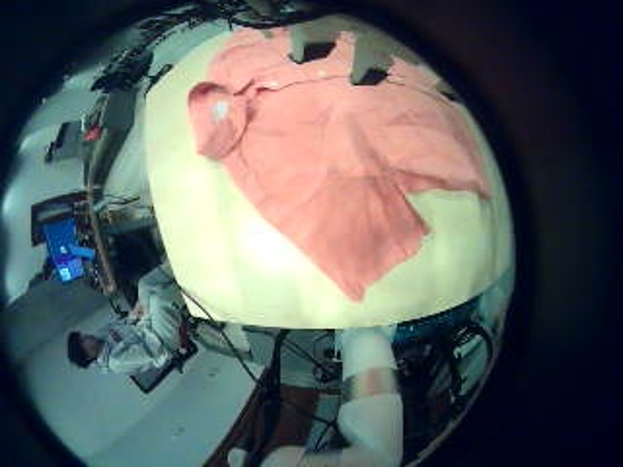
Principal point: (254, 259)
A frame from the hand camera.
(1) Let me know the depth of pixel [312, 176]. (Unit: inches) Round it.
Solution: I'd estimate 7 inches.
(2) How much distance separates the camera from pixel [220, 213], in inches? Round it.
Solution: Roughly 10 inches.
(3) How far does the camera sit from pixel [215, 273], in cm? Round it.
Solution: 29 centimetres, roughly.
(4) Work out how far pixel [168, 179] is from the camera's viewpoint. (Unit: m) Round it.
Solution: About 0.27 metres from the camera.
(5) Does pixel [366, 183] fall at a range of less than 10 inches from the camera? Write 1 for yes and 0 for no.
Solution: 1
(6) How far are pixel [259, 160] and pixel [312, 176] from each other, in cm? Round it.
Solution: Roughly 8 centimetres.
